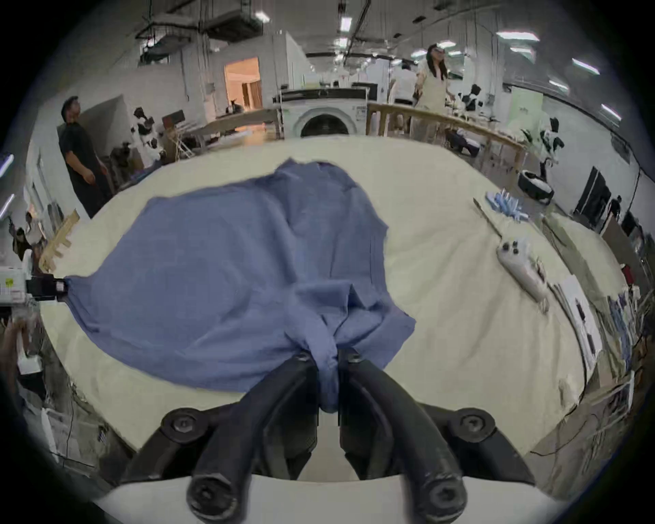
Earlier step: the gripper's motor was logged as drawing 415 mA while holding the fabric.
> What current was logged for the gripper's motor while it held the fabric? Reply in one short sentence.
The gripper's motor was logged as drawing 415 mA.
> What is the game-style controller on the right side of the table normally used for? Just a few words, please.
Controlling games or devices
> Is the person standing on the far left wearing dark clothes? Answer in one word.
Yes
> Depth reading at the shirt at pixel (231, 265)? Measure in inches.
Roughly 9.2 in
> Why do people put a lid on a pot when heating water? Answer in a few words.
To keep the heat in
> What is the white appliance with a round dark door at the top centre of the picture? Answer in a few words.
A front-loading washing machine
